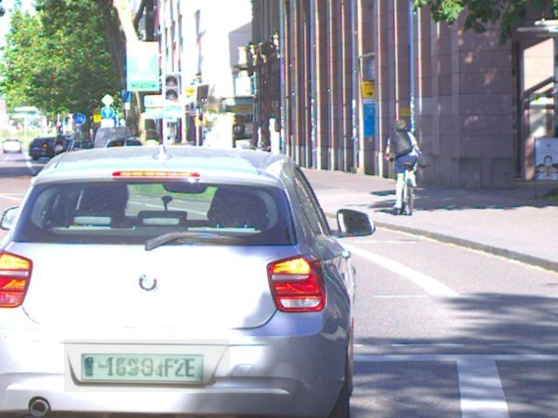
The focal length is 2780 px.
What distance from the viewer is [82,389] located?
1214cm

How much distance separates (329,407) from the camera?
1224 centimetres

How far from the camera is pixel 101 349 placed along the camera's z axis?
12125 mm

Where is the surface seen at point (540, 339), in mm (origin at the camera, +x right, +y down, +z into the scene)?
(1922, 956, 20527)

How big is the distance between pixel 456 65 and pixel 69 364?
6181 cm

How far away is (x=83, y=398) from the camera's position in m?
12.1

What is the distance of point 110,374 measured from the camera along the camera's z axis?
40.3ft

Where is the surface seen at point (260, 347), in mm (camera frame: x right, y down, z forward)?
(-79, 597, 12073)

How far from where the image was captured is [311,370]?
1215 centimetres

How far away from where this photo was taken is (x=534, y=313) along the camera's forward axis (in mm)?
23373

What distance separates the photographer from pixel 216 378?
12118mm

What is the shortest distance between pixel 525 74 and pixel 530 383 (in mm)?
49513

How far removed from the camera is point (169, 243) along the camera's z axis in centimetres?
1225

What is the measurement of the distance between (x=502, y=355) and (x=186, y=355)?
283 inches

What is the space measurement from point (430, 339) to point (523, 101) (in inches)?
1803

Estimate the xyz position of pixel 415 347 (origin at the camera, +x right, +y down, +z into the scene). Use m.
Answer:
(0.96, 0.97, 19.66)

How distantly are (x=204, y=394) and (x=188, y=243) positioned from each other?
67cm

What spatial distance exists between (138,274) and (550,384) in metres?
5.36
